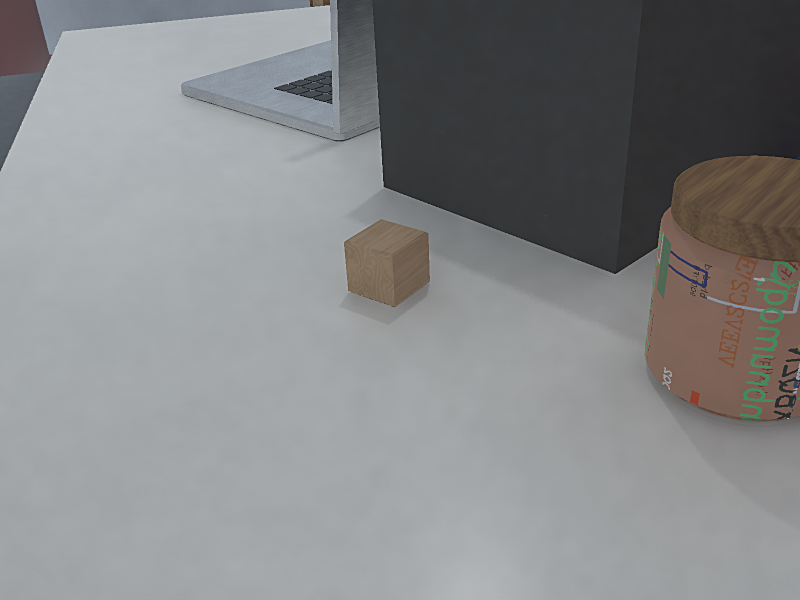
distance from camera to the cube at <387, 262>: 45.1 cm
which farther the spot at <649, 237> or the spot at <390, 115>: the spot at <390, 115>
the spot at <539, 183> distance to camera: 50.0 cm
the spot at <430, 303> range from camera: 46.7 cm
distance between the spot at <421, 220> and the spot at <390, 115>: 7.9 cm
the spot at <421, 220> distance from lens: 56.1 cm
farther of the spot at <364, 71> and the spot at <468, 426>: the spot at <364, 71>
